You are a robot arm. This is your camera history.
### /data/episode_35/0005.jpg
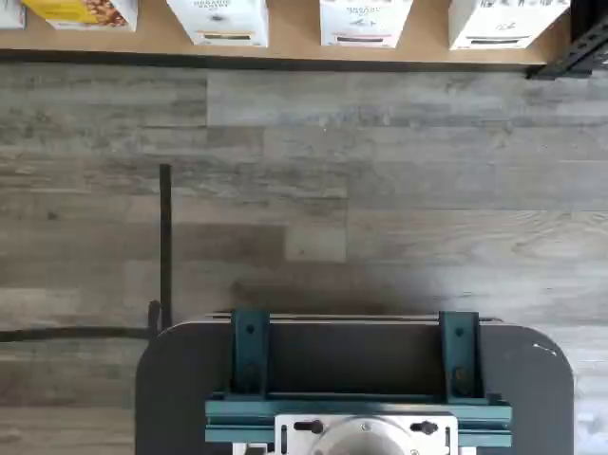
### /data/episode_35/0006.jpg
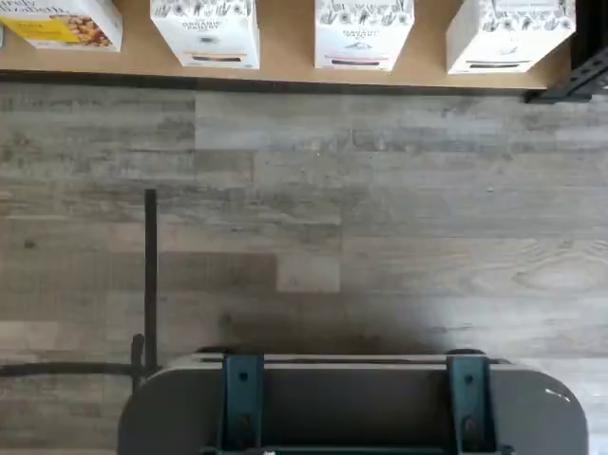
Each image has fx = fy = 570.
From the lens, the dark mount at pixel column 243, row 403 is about five hundred ninety-two millimetres away.
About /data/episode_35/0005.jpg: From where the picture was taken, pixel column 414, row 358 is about six hundred fifty-nine millimetres away.
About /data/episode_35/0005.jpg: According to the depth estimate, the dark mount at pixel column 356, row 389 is six hundred sixty millimetres from the camera.
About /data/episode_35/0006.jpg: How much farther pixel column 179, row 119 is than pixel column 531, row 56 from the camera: one hundred fifty-six millimetres.
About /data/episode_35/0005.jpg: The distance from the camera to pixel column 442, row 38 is nine hundred twenty-two millimetres.
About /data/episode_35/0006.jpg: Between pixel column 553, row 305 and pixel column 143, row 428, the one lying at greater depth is pixel column 553, row 305.
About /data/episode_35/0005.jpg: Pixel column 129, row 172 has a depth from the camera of nine hundred ninety-nine millimetres.
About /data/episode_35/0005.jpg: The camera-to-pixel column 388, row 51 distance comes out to nine hundred nineteen millimetres.
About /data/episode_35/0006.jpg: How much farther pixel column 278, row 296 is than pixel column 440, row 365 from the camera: three hundred sixteen millimetres.
